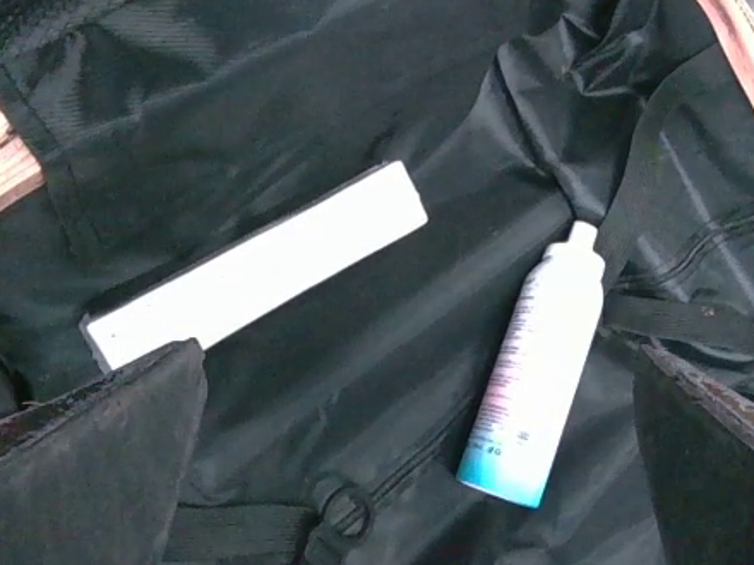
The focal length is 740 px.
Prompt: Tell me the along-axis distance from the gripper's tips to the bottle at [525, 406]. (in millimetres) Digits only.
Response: 104

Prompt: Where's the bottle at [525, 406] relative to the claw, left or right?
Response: right

